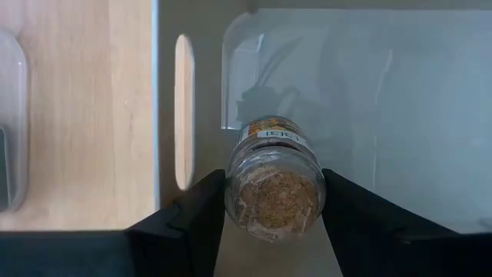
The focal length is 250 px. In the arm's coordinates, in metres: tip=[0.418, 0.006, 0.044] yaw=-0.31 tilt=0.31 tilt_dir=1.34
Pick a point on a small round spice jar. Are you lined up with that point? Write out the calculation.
Small round spice jar: pixel (274, 188)
Spot straight below the gripper: (271, 184)
Error right in the picture ≈ 0.000 m
Error up in the picture ≈ 0.004 m
Picture right, in the arm's axes = (cos(yaw), sin(yaw)) = (cos(-0.31), sin(-0.31)) = (0.952, -0.305)
Picture up, in the arm's axes = (-sin(yaw), cos(yaw)) = (0.305, 0.952)
Move = error right × picture right + error up × picture up = 0.000 × (0.952, -0.305) + 0.004 × (0.305, 0.952) = (0.001, 0.004) m
Goal = tip + move = (0.418, 0.006) + (0.001, 0.004) = (0.419, 0.010) m
Length of the move = √(0.001² + 0.004²) = 0.004 m
Lined up (within 0.02 m)? 0.004 < 0.02, so yes
